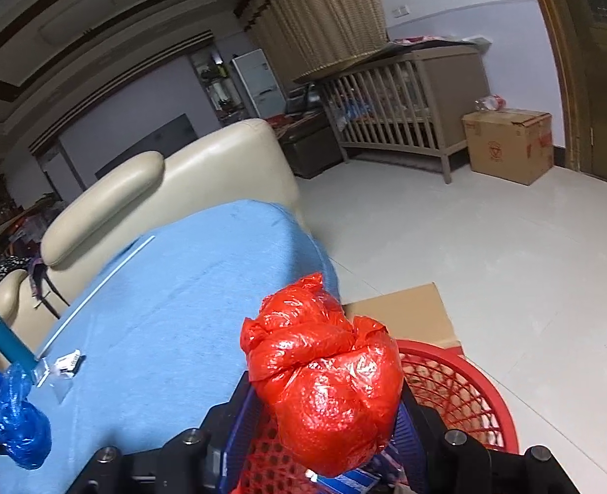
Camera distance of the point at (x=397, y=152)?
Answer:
91.3 in
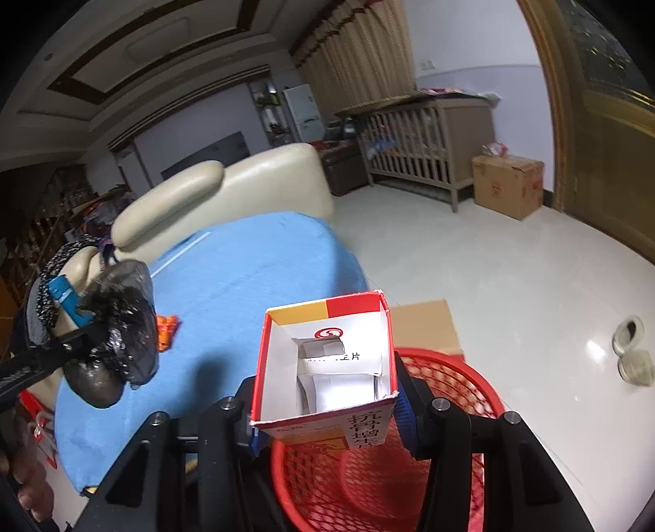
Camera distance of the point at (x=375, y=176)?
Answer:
101.5 in
